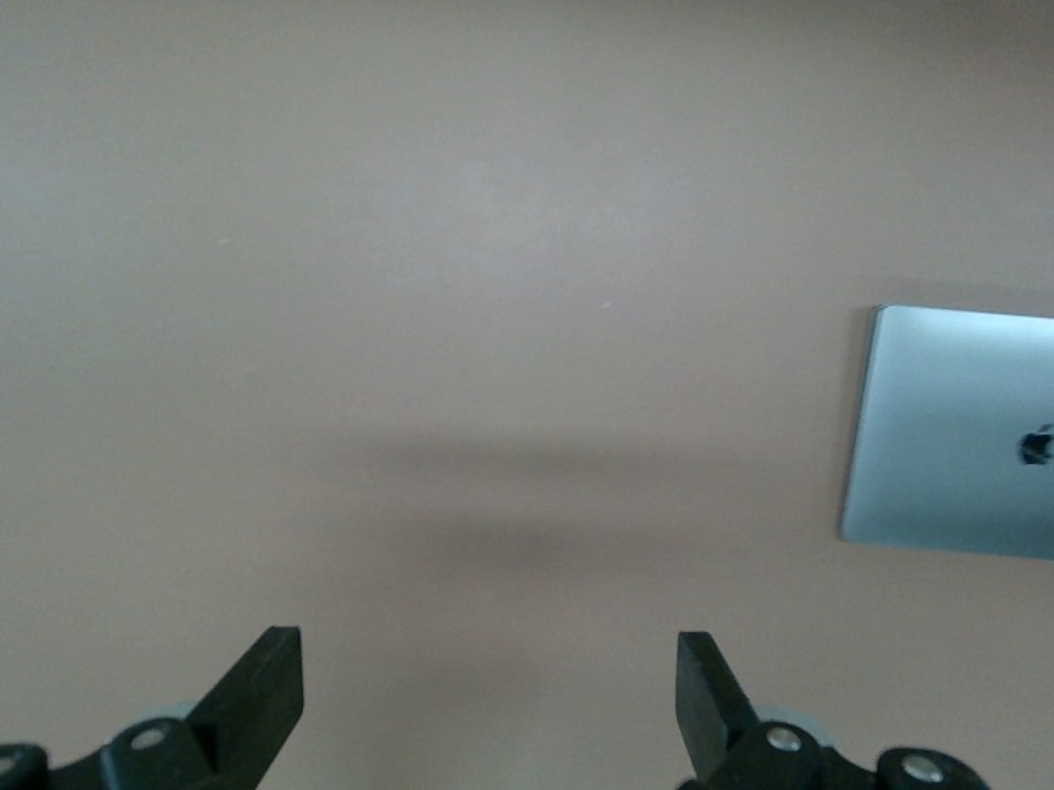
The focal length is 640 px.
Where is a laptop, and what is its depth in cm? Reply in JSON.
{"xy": [952, 453], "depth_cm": 54.9}
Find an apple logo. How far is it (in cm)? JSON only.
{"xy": [1030, 453], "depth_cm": 54.9}
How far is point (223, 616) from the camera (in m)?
0.58
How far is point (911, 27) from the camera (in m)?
0.51
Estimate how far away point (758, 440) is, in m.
0.56
